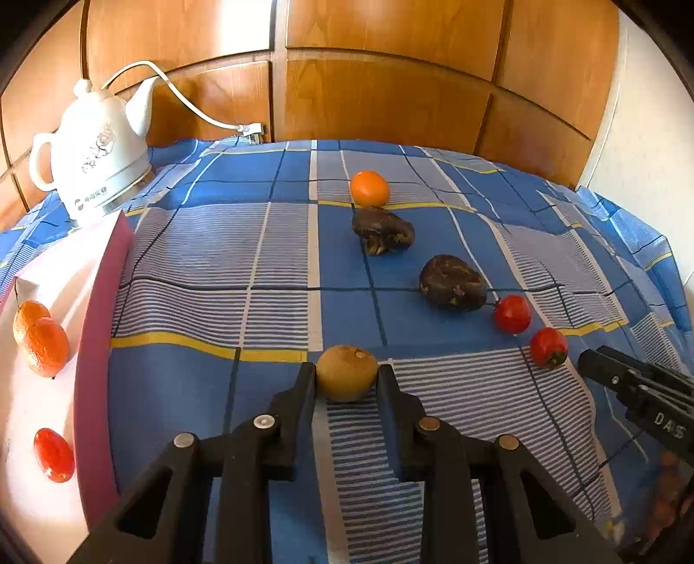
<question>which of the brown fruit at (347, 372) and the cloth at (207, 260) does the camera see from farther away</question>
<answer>Probably the cloth.</answer>
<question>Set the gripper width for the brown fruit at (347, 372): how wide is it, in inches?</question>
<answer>I'd put it at 1 inch.</answer>
